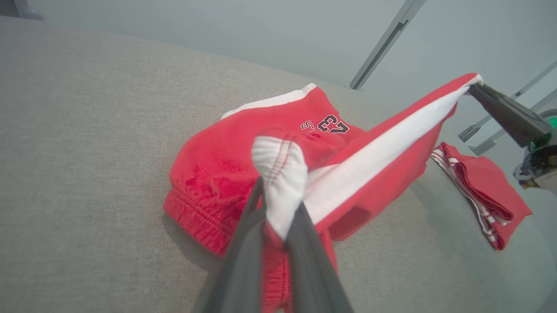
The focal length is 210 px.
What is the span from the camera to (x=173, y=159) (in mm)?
194

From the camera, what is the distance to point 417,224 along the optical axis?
0.264m

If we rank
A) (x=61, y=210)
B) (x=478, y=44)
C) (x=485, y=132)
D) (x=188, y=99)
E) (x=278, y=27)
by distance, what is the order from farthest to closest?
(x=485, y=132)
(x=478, y=44)
(x=278, y=27)
(x=188, y=99)
(x=61, y=210)

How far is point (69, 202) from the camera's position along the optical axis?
145 millimetres

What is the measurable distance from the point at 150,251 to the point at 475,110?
160.1 centimetres

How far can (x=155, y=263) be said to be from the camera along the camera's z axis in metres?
0.144

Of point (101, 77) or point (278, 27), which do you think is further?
point (278, 27)

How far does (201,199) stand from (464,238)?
1.150 ft

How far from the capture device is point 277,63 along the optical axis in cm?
71.3

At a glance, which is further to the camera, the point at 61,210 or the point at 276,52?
the point at 276,52

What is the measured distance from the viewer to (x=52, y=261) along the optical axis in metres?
0.125

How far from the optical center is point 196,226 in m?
0.153

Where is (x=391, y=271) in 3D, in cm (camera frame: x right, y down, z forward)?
(11.5, 10.7, 21.4)

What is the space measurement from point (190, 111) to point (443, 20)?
0.920m

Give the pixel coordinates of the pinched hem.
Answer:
(471, 82)

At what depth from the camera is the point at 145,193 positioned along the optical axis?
0.168 m

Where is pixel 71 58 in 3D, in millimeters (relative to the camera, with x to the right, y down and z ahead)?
(-238, -125, 232)

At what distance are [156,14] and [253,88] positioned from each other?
1.494 ft
